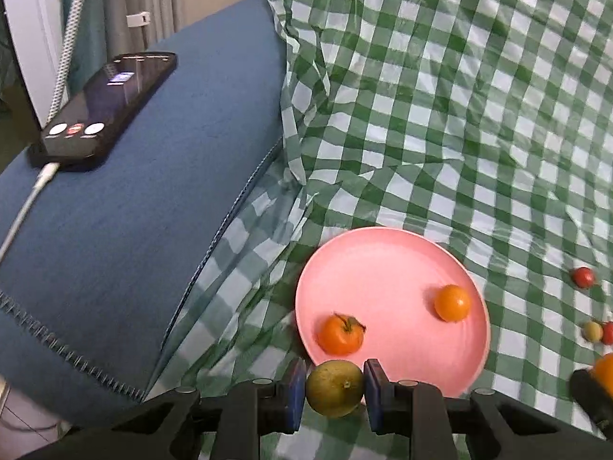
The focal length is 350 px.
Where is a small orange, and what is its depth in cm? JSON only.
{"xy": [451, 302], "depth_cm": 34.0}
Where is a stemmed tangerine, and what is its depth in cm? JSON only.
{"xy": [341, 335], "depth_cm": 30.0}
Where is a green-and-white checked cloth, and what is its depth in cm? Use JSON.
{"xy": [488, 131], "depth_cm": 49.0}
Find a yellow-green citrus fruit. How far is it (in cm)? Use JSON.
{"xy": [335, 388], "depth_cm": 12.2}
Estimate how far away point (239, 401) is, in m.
0.09
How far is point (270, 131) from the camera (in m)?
0.36
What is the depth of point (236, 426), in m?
0.07
